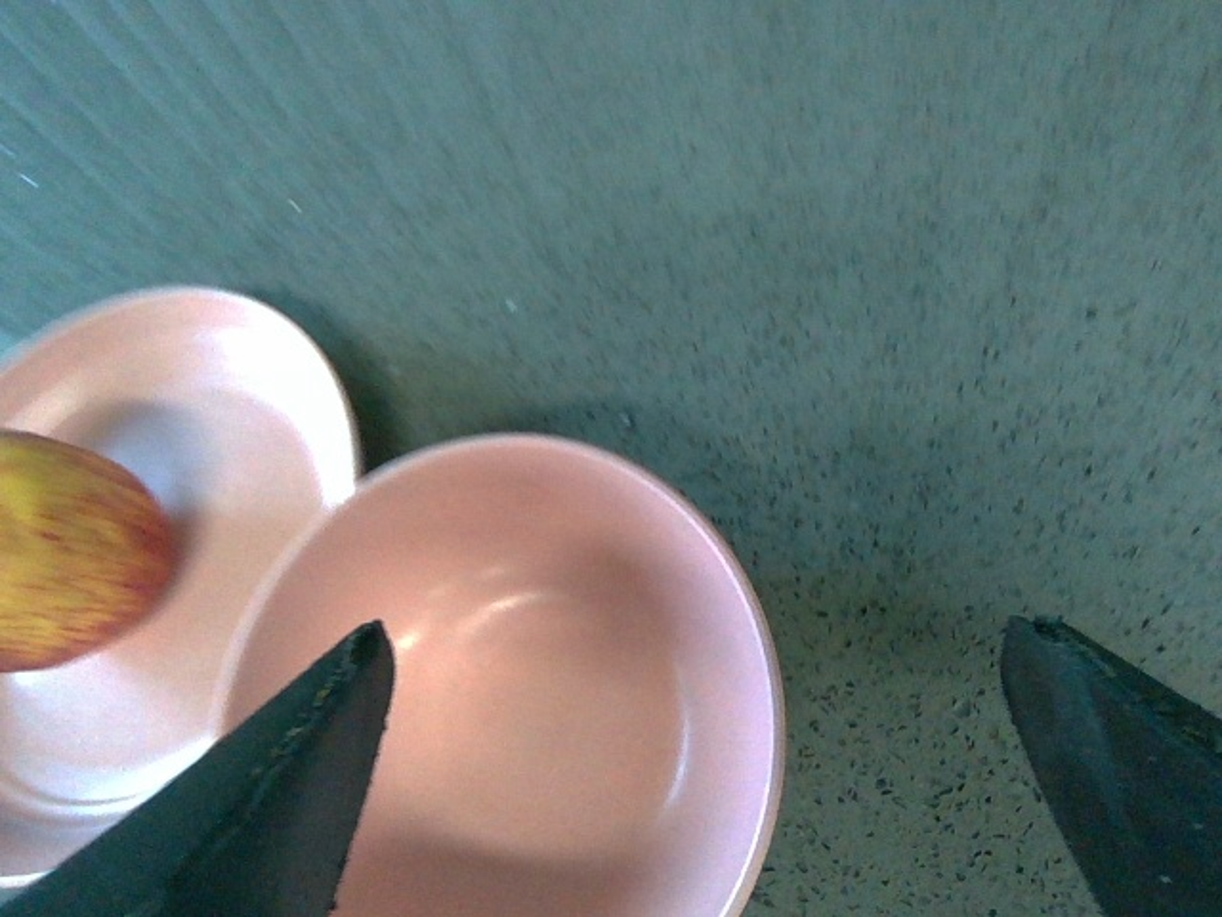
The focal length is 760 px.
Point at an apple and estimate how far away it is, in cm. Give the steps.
Location: (67, 556)
Edge pixels: (89, 449), (89, 652)
Span in pixels = 652 - 449 = 203 px
Real span ~ 6.4 cm
Depth = focal length * real span / span in pixels = 760 * 6.4 / 203 = 24.0 cm
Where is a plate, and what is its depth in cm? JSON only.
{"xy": [193, 381], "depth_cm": 30.0}
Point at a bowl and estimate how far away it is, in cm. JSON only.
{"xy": [514, 669], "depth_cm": 22.9}
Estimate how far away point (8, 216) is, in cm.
40.0
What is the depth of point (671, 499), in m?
0.177
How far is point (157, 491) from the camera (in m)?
0.288
